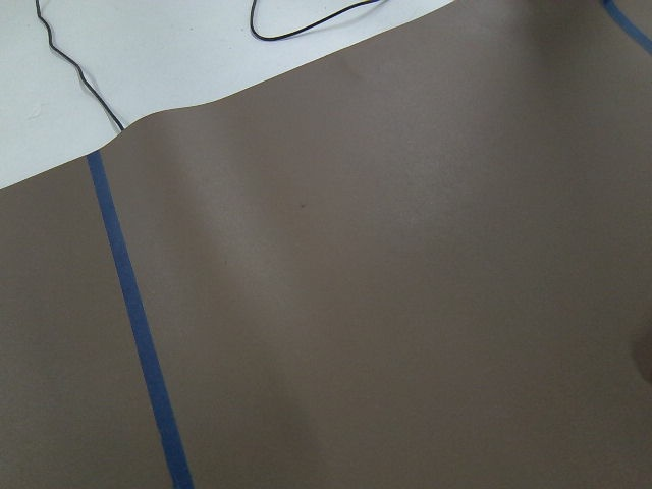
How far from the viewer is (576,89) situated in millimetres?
330

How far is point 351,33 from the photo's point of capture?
0.53m

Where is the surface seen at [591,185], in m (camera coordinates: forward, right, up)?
(0.295, 0.165, 0.038)

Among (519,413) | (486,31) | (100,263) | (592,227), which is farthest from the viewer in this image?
(486,31)

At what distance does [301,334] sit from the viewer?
10.67 inches

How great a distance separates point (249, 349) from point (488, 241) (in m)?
0.15

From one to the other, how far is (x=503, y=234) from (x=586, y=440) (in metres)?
0.12

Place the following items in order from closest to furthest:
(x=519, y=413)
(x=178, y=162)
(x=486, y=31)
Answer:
(x=519, y=413) < (x=178, y=162) < (x=486, y=31)

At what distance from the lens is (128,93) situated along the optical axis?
1.717ft

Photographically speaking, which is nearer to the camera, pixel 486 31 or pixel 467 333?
pixel 467 333

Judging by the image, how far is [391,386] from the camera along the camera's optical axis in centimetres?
25.3

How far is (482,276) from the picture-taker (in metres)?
0.28

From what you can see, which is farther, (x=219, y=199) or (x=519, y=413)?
(x=219, y=199)

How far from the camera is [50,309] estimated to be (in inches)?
11.57

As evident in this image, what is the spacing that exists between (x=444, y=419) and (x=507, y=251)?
0.10m

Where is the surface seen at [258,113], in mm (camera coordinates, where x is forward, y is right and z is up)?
(349, -50, 99)

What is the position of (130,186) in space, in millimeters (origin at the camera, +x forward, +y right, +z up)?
(330, -136, 42)

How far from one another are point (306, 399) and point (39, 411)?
0.498 feet

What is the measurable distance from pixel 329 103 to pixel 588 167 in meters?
0.18

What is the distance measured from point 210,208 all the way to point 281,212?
49mm

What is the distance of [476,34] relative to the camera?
1.191ft

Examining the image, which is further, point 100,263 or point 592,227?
point 100,263

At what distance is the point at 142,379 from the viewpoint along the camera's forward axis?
0.27 metres
